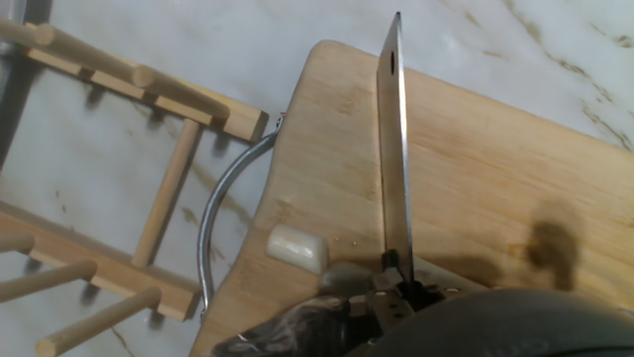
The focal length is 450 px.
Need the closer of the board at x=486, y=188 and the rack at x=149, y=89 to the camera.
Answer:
The rack is nearer the lens.
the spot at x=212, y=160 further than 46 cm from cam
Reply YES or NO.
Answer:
NO
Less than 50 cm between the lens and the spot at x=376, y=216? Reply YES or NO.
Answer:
YES
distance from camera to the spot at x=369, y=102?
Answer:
25.6 cm from the camera.
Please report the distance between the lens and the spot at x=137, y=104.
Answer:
28.5 cm, roughly.
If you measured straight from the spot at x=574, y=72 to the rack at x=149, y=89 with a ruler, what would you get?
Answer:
About 23.7 cm, straight-line.
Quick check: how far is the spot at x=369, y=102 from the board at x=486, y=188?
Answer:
8.2 cm
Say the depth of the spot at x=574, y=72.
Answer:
26.7 cm from the camera.
